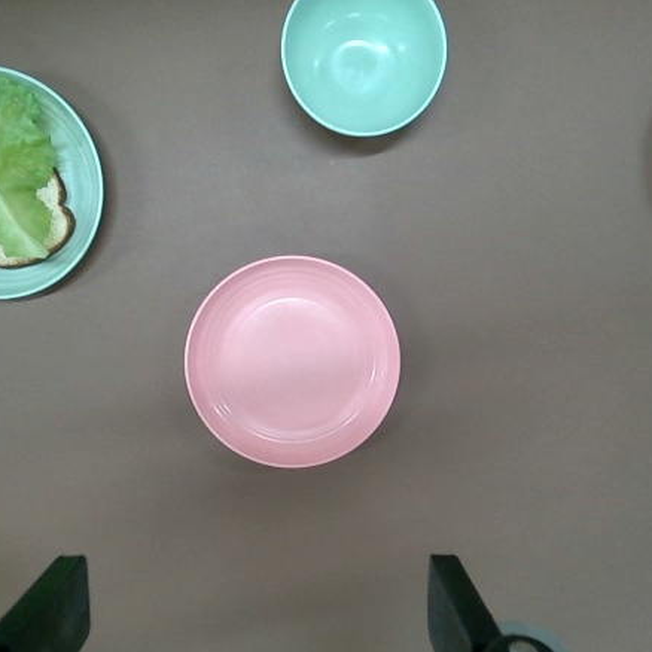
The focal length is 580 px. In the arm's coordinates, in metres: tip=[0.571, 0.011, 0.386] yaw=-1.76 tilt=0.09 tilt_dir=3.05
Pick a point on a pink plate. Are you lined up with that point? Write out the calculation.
Pink plate: pixel (293, 352)
Spot straight below the gripper: (282, 344)
Offset right in the image ≈ 0.012 m
Offset up in the image ≈ -0.007 m
Image right, in the arm's axes = (cos(yaw), sin(yaw)) = (cos(-1.76), sin(-1.76)) = (-0.188, -0.982)
Image up, in the arm's axes = (-sin(yaw), cos(yaw)) = (0.982, -0.188)
Move = offset right × image right + offset up × image up = 0.012 × (-0.188, -0.982) + (-0.007) × (0.982, -0.188) = (-0.009, -0.010) m
Goal = tip + move = (0.571, 0.011) + (-0.009, -0.010) = (0.562, 0.001) m
Distance to move = √((-0.009)² + (-0.010)²) = 0.013 m
Lined up (within 0.02 m)? 0.013 < 0.02, so yes
